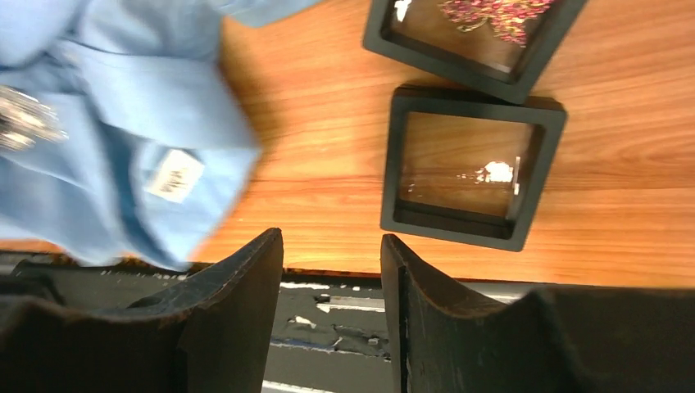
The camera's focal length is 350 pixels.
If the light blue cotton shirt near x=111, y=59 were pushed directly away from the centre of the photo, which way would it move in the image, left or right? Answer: Left.
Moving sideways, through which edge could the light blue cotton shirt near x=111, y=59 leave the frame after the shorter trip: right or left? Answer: Left.
